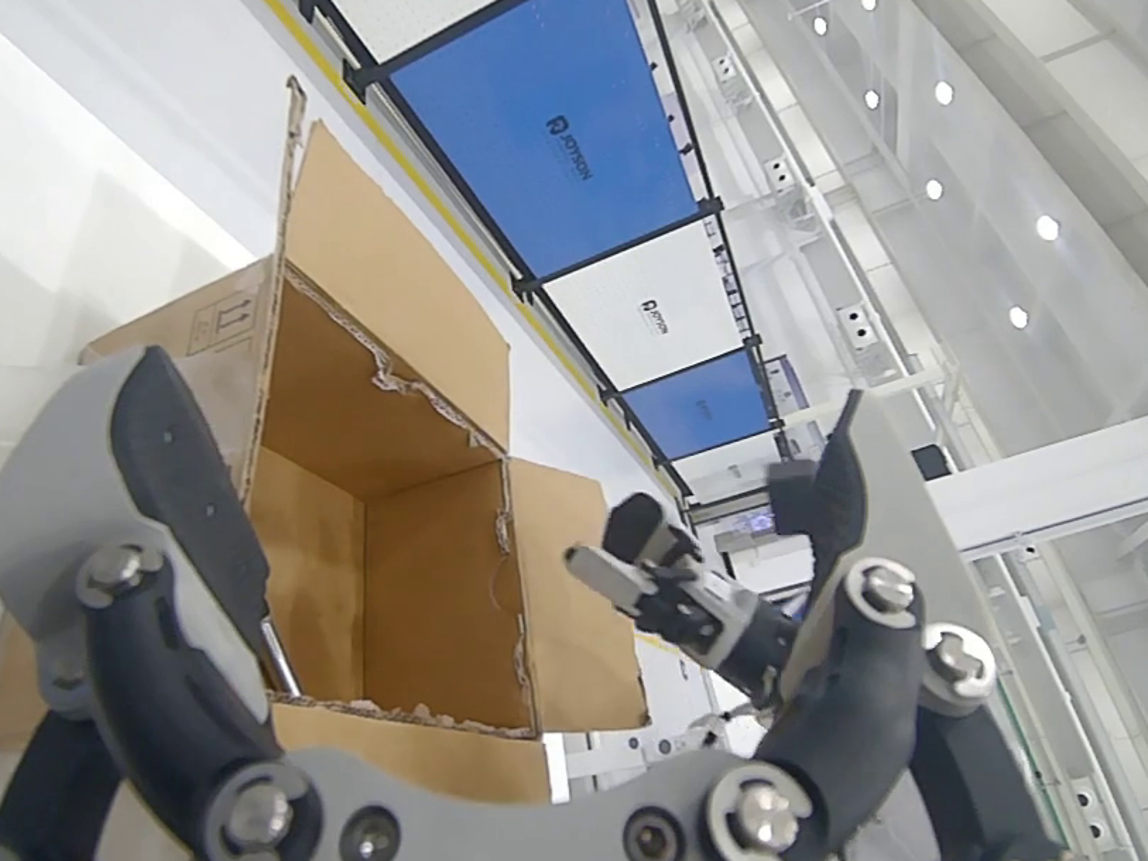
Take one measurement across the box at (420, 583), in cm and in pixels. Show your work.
True size ≈ 39.2 cm
Edges: (224, 278), (547, 781)
Apparent size = √((547 − 224)² + (781 − 278)²) = 598 px
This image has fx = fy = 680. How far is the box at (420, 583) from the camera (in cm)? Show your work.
Distance from the camera = focal length × true size ÷ apparent size = 680 × 39.2 ÷ 598 = 44.6 cm
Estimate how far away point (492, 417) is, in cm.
60.1
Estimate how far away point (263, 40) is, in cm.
212.4
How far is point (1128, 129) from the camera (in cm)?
448.1
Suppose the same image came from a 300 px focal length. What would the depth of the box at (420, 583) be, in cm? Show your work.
Distance from the camera = focal length × true size ÷ apparent size = 300 × 39.2 ÷ 598 = 19.7 cm
